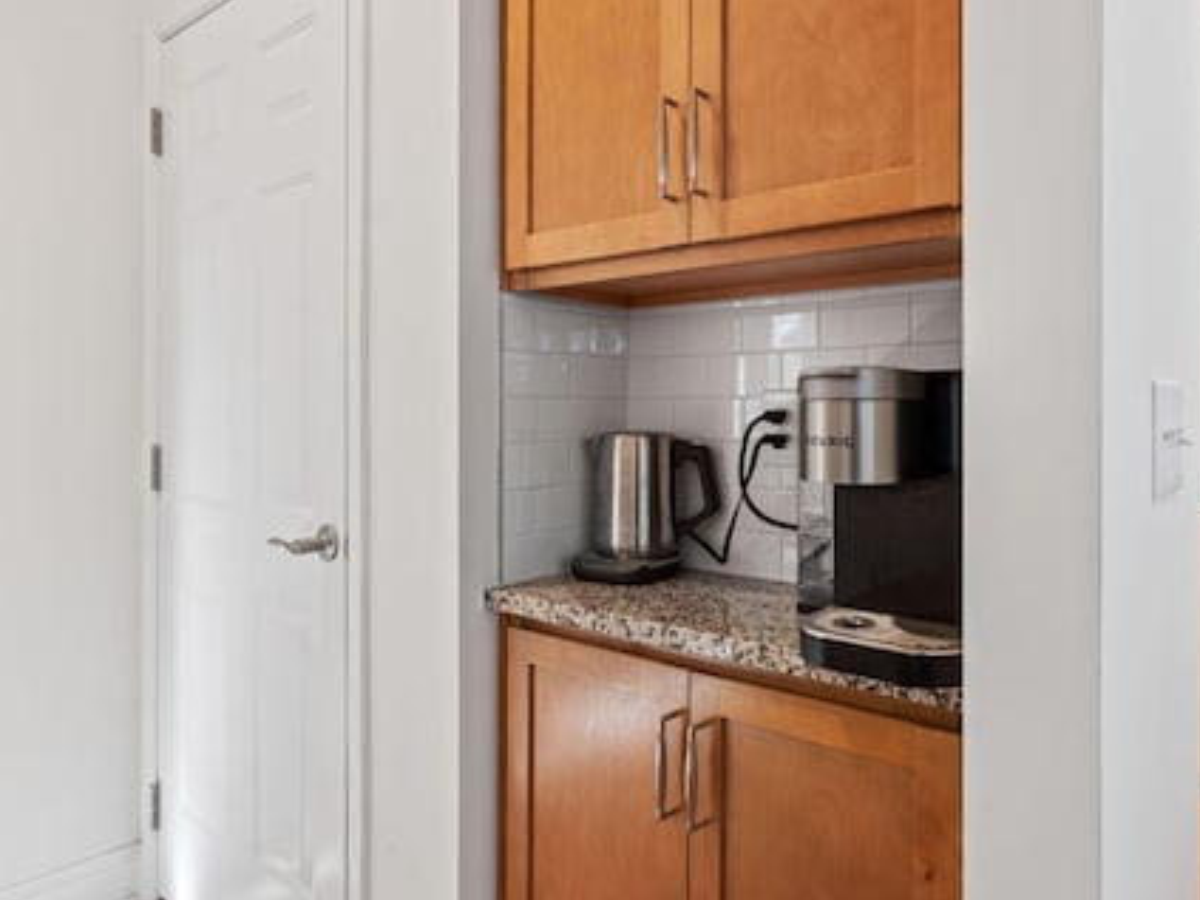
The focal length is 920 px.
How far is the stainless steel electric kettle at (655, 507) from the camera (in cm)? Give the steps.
Endpoints: (645, 430), (645, 582)
Actual size ≈ 26.3 cm
Size in the image = 582 − 430 = 152 px
Depth = focal length × actual size ÷ size in the image = 920 × 26.3 ÷ 152 = 159.2 cm
